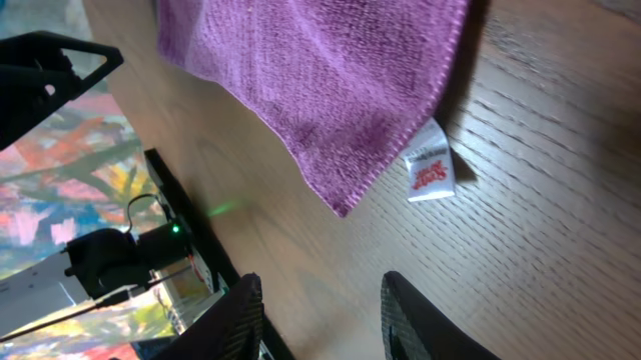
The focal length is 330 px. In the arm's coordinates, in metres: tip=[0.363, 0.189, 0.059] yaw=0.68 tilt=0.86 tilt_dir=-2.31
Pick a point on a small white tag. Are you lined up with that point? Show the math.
Small white tag: pixel (426, 154)
Going straight down, the gripper lands at: (448, 203)
Error right in the image ≈ -0.013 m
Error up in the image ≈ 0.018 m
Image right, in the arm's axes = (cos(yaw), sin(yaw)) = (cos(0.68), sin(0.68)) = (0.778, 0.629)
Image up, in the arm's axes = (-sin(yaw), cos(yaw)) = (-0.629, 0.778)
Move = error right × image right + error up × image up = -0.013 × (0.778, 0.629) + 0.018 × (-0.629, 0.778) = (-0.021, 0.006) m
Goal = tip + move = (0.363, 0.189) + (-0.021, 0.006) = (0.342, 0.195) m
Distance to move = √((-0.021)² + 0.006²) = 0.022 m
Lined up (within 0.02 m)? 0.022 ≥ 0.02, so no
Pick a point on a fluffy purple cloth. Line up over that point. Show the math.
Fluffy purple cloth: pixel (335, 65)
Going straight down, the gripper lands at: (448, 203)
Error right in the image ≈ -0.067 m
Error up in the image ≈ 0.045 m
Image right, in the arm's axes = (cos(yaw), sin(yaw)) = (cos(0.68), sin(0.68)) = (0.778, 0.629)
Image up, in the arm's axes = (-sin(yaw), cos(yaw)) = (-0.629, 0.778)
Move = error right × image right + error up × image up = -0.067 × (0.778, 0.629) + 0.045 × (-0.629, 0.778) = (-0.080, -0.007) m
Goal = tip + move = (0.363, 0.189) + (-0.080, -0.007) = (0.283, 0.182) m
Distance to move = √((-0.080)² + (-0.007)²) = 0.080 m
Lined up already (within 0.02 m)? 0.080 ≥ 0.02, so no
